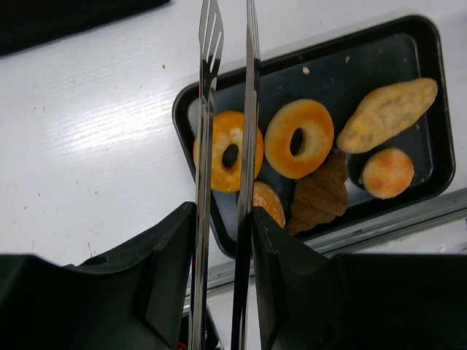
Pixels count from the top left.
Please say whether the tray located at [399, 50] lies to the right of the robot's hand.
yes
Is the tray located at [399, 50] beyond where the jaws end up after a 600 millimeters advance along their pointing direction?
no
